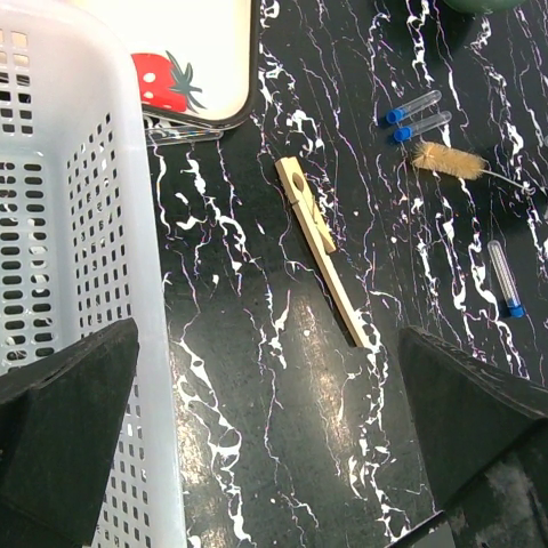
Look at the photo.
In the photo, does the brush at column 435, row 156 appear to the left of the hand? Yes or no?
Answer: No.
How far am I from the wooden clothespin at column 298, row 188, measured at the fingertips? Round it. Reply in plain English.
Answer: That's about 10 inches.
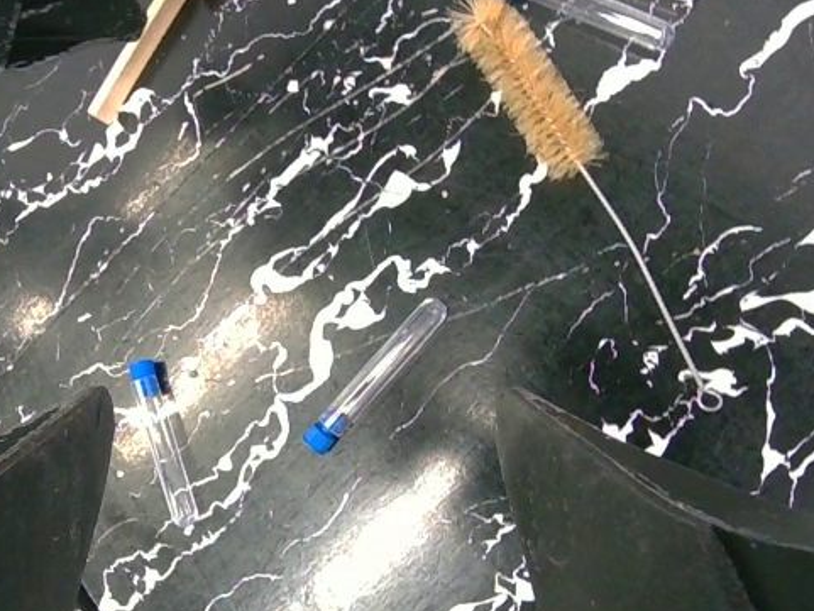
In the photo, does the blue-capped test tube at column 417, row 329 appear to the left of the hand? Yes or no?
Answer: No.
How far am I from the brush at column 493, row 33, measured at the fingertips? Round it. Reply in plain English.
Answer: That's about 9 inches.
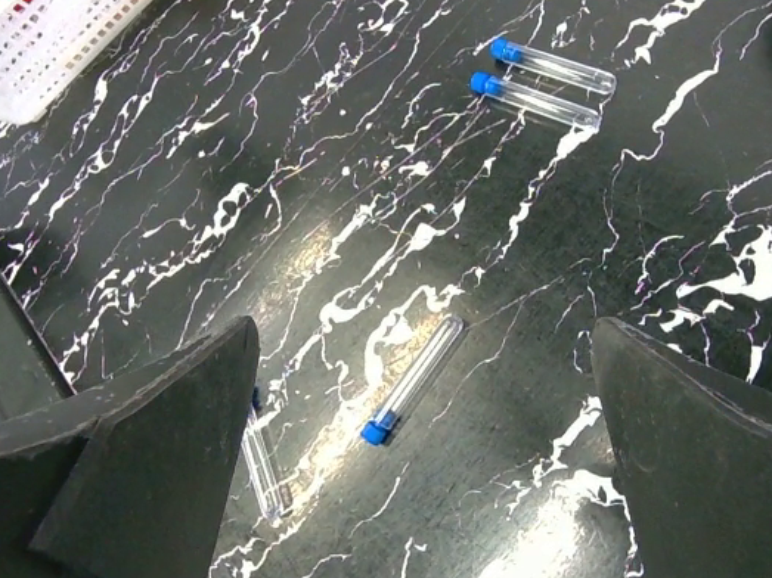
In the photo, does the blue-capped test tube at column 523, row 98 appear to the left of the hand? Yes or no?
Answer: No.
How far am I from the blue cap at column 504, row 50, measured at the fingertips? Round it. Reply in plain English.
Answer: That's about 11 inches.
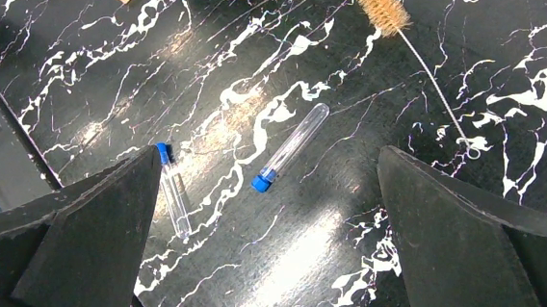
In the photo, does the blue-capped test tube at column 308, row 127 appear to the left of the hand? Yes or no?
Answer: No.
How far am I from the brush at column 385, row 12, measured at the fingertips? Round it. Reply in plain English.
Answer: That's about 8 inches.
